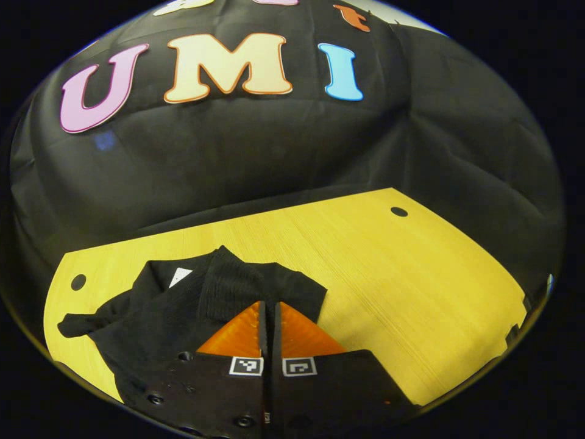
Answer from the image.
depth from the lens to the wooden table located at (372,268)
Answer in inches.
It's roughly 11.2 inches from the lens.
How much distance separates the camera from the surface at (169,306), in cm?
The camera is 18.8 centimetres from the surface at (169,306).
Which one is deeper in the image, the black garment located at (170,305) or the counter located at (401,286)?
The counter, I'd say.
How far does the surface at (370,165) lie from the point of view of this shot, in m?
Depth: 0.685 metres.
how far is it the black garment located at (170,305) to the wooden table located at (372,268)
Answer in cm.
I'd say 30.1 centimetres.
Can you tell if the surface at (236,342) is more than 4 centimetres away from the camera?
Yes.
